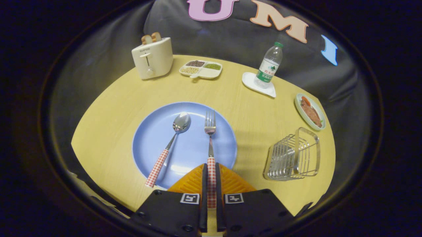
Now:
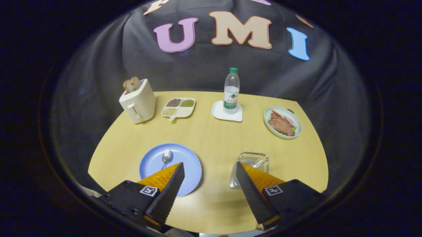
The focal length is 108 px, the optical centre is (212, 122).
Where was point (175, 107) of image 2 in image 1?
[198, 67]
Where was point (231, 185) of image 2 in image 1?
[269, 174]
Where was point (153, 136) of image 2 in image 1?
[163, 95]
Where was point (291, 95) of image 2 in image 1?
[315, 91]
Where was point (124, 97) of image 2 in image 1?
[140, 47]
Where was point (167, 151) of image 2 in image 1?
[183, 115]
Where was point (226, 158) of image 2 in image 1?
[260, 135]
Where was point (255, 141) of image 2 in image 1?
[288, 121]
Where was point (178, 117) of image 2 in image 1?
[201, 77]
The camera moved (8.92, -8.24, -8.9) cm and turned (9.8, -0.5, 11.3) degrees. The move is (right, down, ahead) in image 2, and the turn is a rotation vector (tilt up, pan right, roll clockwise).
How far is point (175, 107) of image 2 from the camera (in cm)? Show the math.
In image 1: (198, 67)
Lens distortion: too large to triangulate
Estimated depth: about 51.5 cm
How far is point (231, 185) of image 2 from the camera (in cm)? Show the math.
In image 1: (269, 174)
Lens distortion: too large to triangulate
Estimated depth: about 24.5 cm
